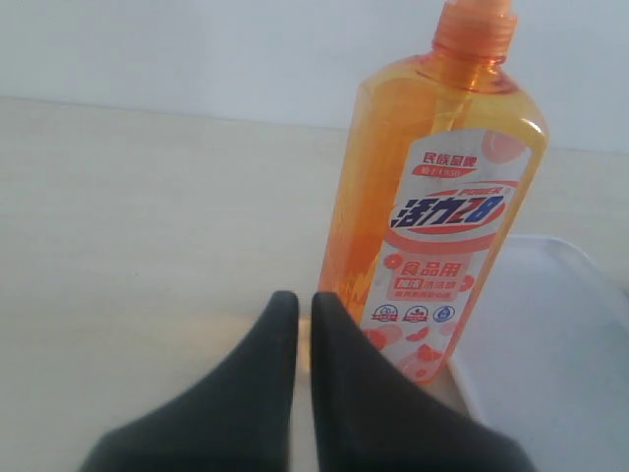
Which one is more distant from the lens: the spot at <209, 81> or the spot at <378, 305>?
The spot at <209, 81>

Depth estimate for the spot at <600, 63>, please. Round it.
Around 68 centimeters

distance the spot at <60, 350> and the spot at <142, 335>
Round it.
Around 5 centimeters

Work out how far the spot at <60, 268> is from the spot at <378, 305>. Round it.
Around 27 centimeters

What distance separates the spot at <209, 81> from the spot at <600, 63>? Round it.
Around 54 centimeters

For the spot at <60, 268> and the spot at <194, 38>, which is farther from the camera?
The spot at <194, 38>

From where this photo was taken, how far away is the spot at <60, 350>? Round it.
Around 33 centimeters

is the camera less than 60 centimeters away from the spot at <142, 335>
Yes

